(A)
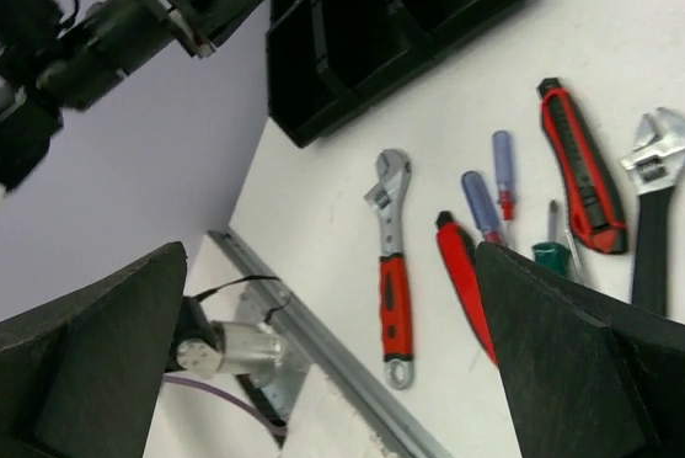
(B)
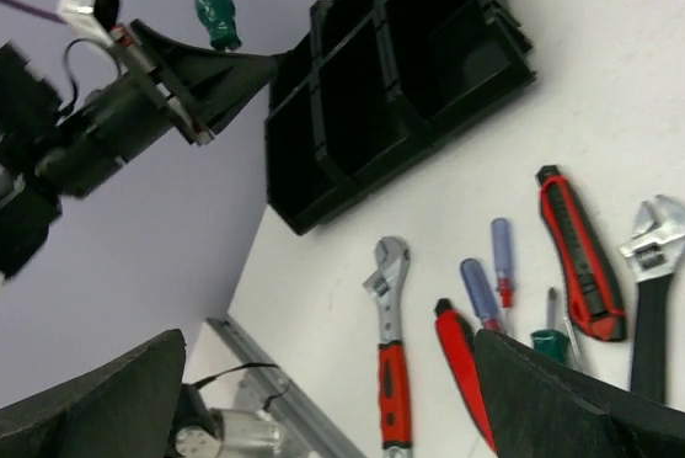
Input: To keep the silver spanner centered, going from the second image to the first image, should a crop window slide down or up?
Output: up
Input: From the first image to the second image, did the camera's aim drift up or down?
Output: up
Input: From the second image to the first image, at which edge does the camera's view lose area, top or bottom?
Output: top
